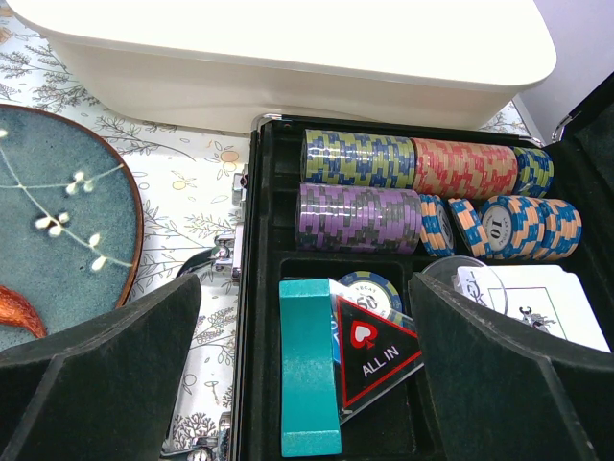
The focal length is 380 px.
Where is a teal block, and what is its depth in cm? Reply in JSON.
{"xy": [310, 417], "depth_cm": 15.9}
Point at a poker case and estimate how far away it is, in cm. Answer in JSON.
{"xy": [397, 427], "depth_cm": 18.1}
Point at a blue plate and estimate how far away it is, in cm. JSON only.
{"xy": [71, 221], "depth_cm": 21.2}
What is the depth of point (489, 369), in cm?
8.3
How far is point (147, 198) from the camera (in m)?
0.242
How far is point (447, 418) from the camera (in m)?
0.109
